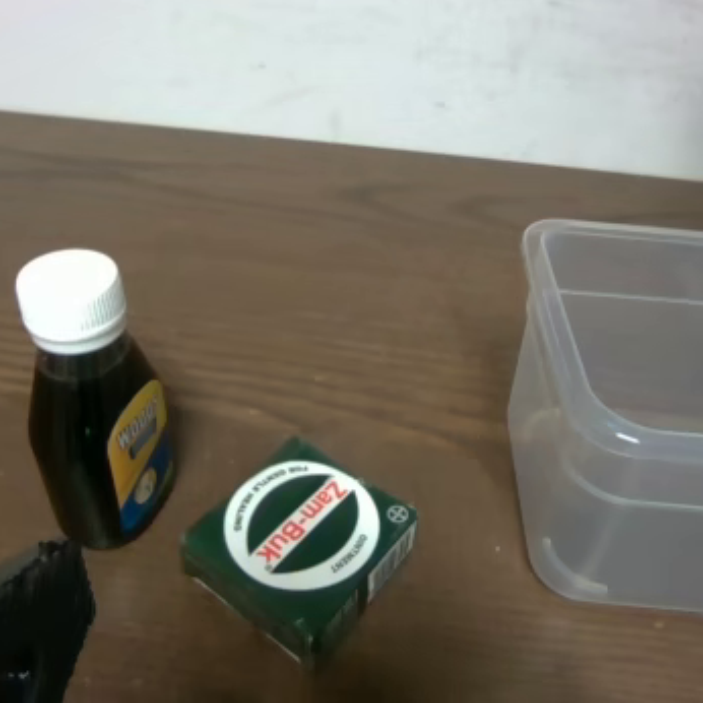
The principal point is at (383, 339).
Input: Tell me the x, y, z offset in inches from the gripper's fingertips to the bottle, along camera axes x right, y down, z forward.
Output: (-3.7, -0.4, 4.7)
